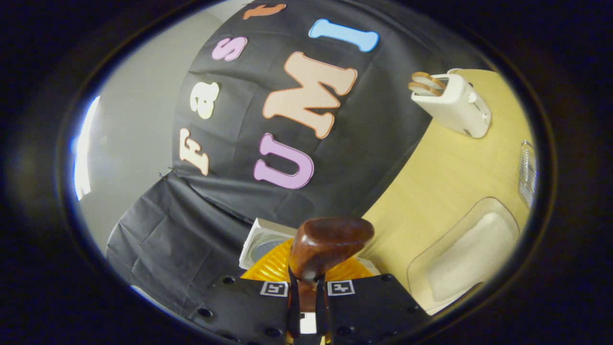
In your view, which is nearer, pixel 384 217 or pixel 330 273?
pixel 330 273

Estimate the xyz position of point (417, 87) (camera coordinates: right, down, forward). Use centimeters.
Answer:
(30.6, -27.5, 26.1)

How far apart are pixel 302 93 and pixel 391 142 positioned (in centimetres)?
42.0

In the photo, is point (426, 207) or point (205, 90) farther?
point (205, 90)

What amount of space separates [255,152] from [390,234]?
63.2cm

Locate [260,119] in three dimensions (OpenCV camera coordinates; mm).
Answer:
(-191, -273, 586)

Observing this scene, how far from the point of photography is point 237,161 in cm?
63.5

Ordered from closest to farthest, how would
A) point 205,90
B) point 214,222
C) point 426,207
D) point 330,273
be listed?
1. point 330,273
2. point 426,207
3. point 205,90
4. point 214,222

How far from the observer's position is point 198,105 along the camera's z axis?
0.575 metres

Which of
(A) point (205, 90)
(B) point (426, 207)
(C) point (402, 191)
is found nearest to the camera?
(B) point (426, 207)

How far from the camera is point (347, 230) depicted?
6.4 centimetres

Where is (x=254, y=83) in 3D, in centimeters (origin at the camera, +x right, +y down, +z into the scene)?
(-22.6, -46.4, 52.5)

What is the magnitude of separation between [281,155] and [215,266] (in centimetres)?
86.9

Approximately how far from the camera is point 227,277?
60 millimetres

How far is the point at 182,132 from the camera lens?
0.609 m

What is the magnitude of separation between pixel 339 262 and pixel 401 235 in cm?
43.4

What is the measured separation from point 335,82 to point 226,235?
0.995 meters

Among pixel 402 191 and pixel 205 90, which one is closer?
pixel 402 191

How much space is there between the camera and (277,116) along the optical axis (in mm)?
575

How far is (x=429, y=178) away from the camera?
35.9 cm

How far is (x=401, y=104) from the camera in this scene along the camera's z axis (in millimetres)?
452

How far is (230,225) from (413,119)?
41.19 inches

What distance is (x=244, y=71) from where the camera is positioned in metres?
0.503
